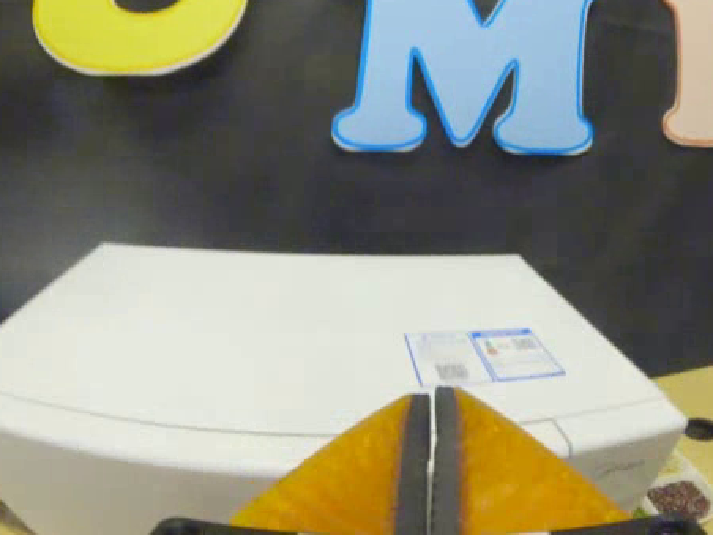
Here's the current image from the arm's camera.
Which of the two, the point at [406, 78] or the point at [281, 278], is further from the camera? the point at [406, 78]
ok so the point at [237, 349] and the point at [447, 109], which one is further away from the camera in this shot the point at [447, 109]
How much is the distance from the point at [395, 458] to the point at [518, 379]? 172 mm
